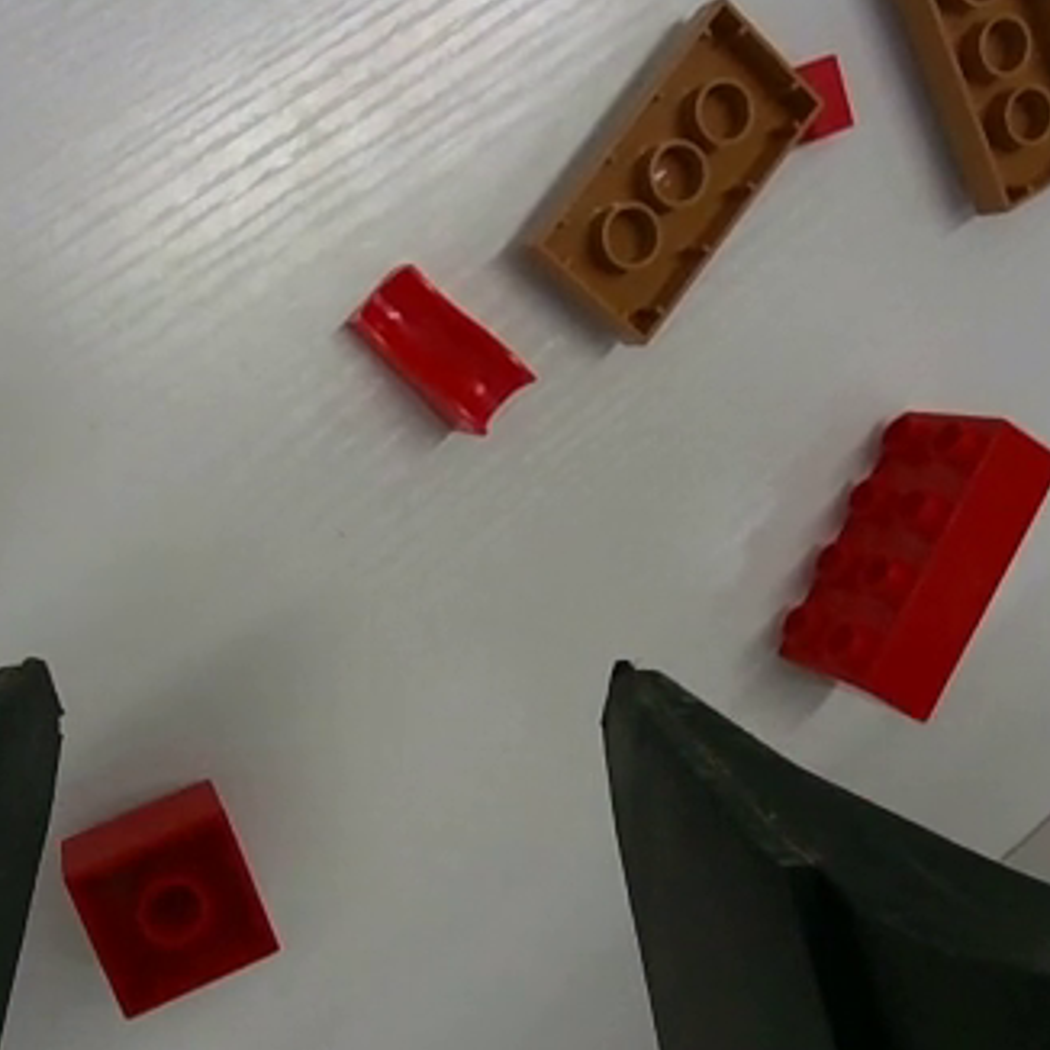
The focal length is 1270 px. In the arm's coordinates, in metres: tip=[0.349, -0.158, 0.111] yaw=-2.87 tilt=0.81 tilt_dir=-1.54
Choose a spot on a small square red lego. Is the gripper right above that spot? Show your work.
Small square red lego: pixel (172, 897)
Where the gripper would land: (219, 585)
Gap right in the picture ≈ -0.012 m
Gap up in the picture ≈ -0.057 m
Picture right, in the arm's axes = (cos(yaw), sin(yaw)) = (cos(-2.87), sin(-2.87)) = (-0.963, -0.268)
Picture up, in the arm's axes = (-sin(yaw), cos(yaw)) = (0.268, -0.963)
Move = gap right * picture right + gap up * picture up = -0.012 * (-0.963, -0.268) + (-0.057) * (0.268, -0.963) = (-0.004, 0.058) m
Goal = tip + move = (0.349, -0.158) + (-0.004, 0.058) = (0.345, -0.100) m
Length of the move = sqrt((-0.004)^2 + 0.058^2) = 0.058 m
Lined up (within 0.02 m)? 0.058 >= 0.02, so no
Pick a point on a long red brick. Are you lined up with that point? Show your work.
Long red brick: pixel (919, 562)
Where the gripper would land: (219, 585)
Gap right in the picture ≈ 0.142 m
Gap up in the picture ≈ 0.002 m
Picture right, in the arm's axes = (cos(yaw), sin(yaw)) = (cos(-2.87), sin(-2.87)) = (-0.963, -0.268)
Picture up, in the arm's axes = (-sin(yaw), cos(yaw)) = (0.268, -0.963)
Move = gap right * picture right + gap up * picture up = 0.142 * (-0.963, -0.268) + 0.002 * (0.268, -0.963) = (-0.136, -0.040) m
Goal = tip + move = (0.349, -0.158) + (-0.136, -0.040) = (0.213, -0.198) m
Length of the move = sqrt((-0.136)^2 + (-0.040)^2) = 0.142 m
Lined up (within 0.02 m)? 0.142 >= 0.02, so no
